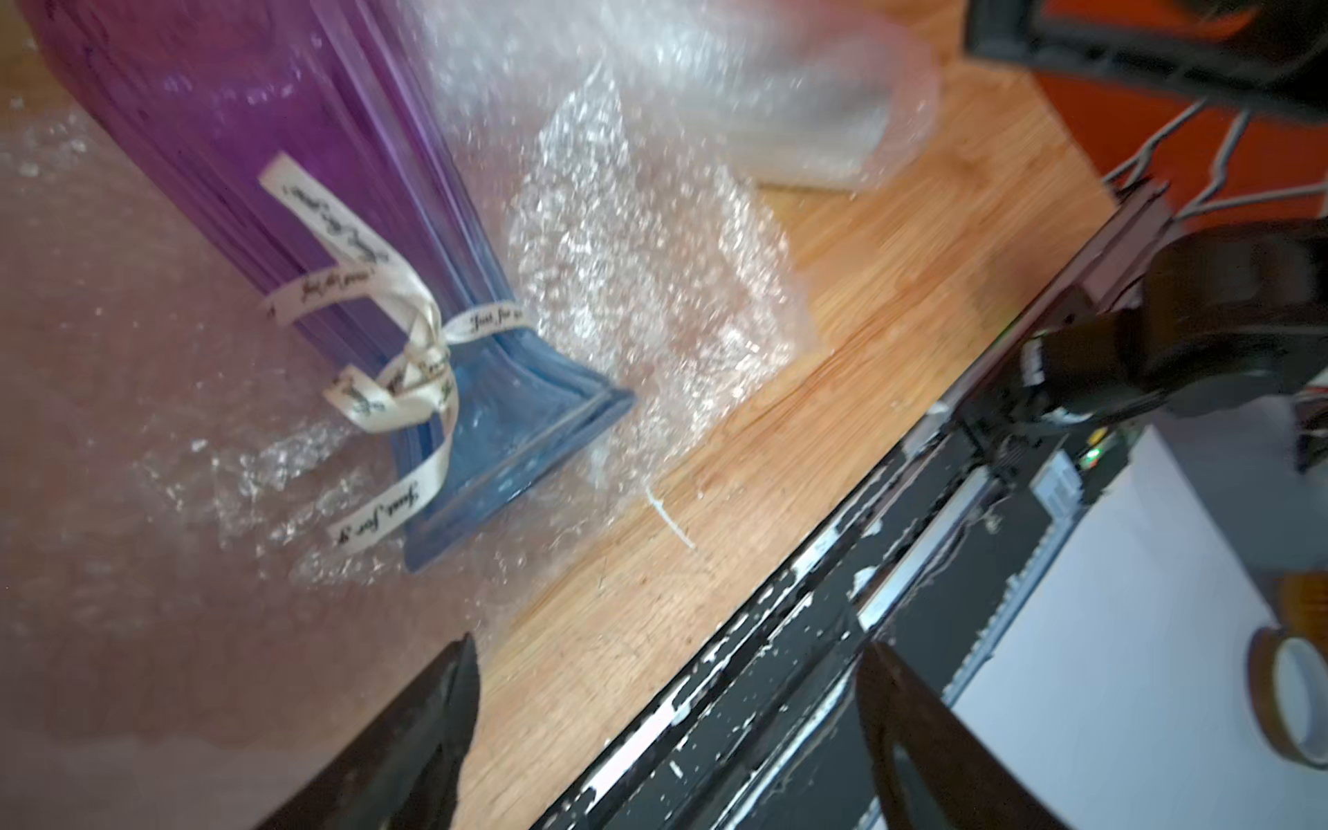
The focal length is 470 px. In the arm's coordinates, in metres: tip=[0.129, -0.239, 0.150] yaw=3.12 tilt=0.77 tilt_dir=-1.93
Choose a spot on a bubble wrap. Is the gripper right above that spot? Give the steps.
Bubble wrap: at (205, 647)
Going straight down, the gripper lands at: (581, 584)
Offset right in the image ≈ -0.142 m
Offset up in the image ≈ -0.016 m
Image right, in the arm's axes = (cos(yaw), sin(yaw)) = (cos(3.12), sin(3.12)) = (-1.000, 0.022)
Image up, in the arm's axes = (-sin(yaw), cos(yaw)) = (-0.022, -1.000)
Move = offset right × image right + offset up × image up = -0.142 × (-1.000, 0.022) + (-0.016) × (-0.022, -1.000) = (0.142, 0.013) m
New position = tip + move = (0.129, -0.239) + (0.142, 0.013) = (0.271, -0.226) m
Distance to move = √(0.142² + 0.013²) = 0.143 m
Lined up (within 0.02 m)? 0.143 ≥ 0.02, so no
